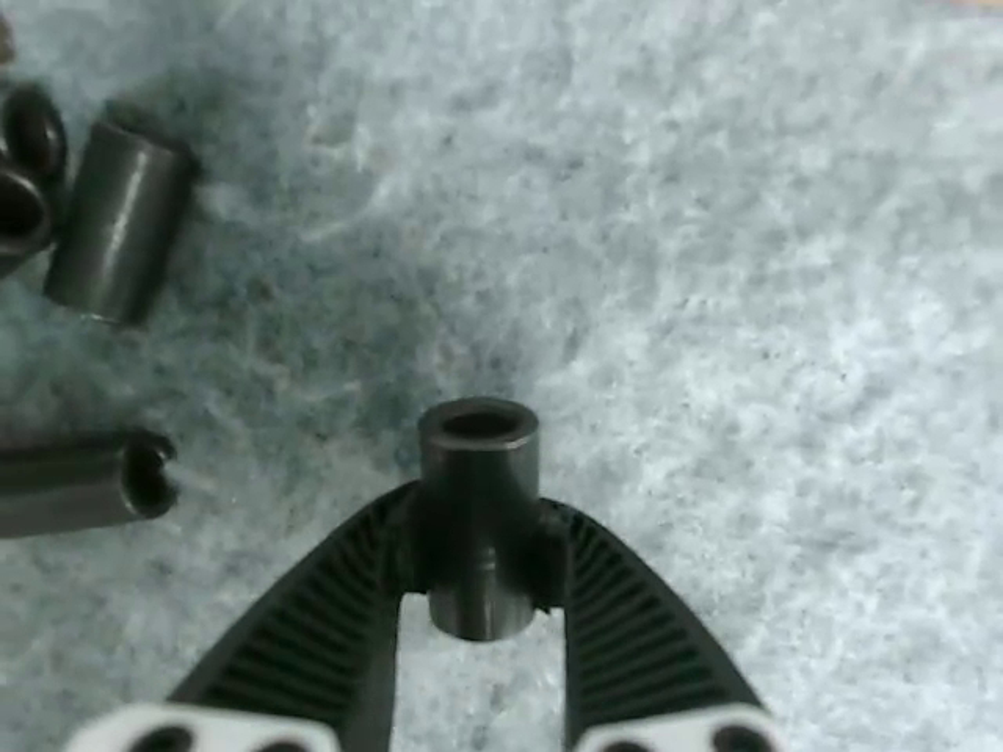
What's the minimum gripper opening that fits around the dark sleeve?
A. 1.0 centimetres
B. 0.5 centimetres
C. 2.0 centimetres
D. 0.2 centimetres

C

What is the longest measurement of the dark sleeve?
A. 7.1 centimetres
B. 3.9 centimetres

B

